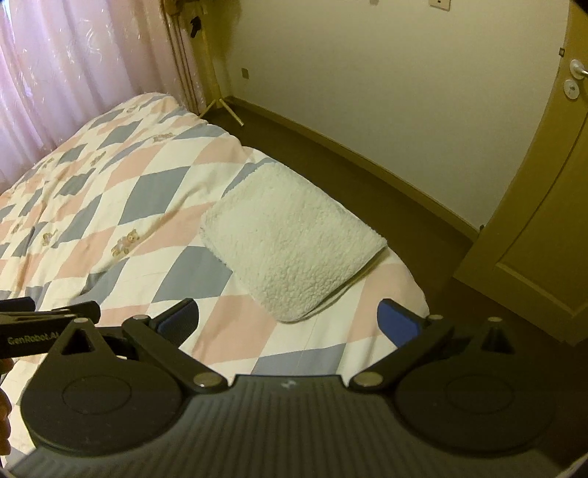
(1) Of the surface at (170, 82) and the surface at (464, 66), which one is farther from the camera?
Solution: surface at (170, 82)
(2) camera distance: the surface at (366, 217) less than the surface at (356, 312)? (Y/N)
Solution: N.
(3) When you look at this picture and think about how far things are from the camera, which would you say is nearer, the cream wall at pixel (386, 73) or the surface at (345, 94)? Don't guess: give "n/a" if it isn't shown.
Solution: cream wall at pixel (386, 73)
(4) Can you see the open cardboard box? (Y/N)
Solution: N.
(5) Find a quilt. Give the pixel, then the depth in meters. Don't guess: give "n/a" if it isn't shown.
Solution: (120, 191), 0.620 m
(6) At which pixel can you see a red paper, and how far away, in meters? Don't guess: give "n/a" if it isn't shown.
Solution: n/a
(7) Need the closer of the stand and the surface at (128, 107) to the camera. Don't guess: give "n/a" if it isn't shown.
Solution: surface at (128, 107)
